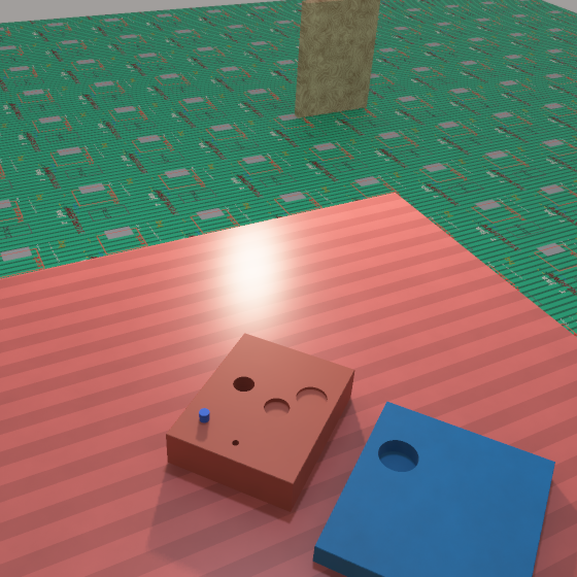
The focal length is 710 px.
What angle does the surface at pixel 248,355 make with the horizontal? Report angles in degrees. 0°
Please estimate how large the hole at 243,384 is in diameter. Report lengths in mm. 20 mm
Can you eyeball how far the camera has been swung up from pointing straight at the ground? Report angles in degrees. 54°
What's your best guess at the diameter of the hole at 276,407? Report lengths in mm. 24 mm
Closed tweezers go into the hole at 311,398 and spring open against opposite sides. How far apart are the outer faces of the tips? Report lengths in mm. 29 mm
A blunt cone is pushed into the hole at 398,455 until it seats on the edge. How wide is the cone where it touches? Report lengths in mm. 37 mm
